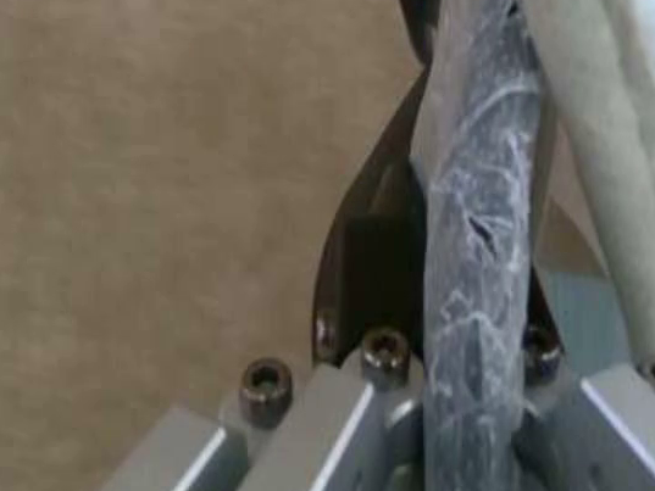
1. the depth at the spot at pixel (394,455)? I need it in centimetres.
9.9 centimetres.
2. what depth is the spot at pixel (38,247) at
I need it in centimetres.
41.2 centimetres.
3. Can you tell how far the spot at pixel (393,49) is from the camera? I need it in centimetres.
49.7 centimetres.
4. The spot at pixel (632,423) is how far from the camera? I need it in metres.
0.080 metres.
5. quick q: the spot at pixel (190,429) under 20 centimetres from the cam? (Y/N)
Y.
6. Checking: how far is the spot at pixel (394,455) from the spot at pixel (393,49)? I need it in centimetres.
42.7 centimetres.
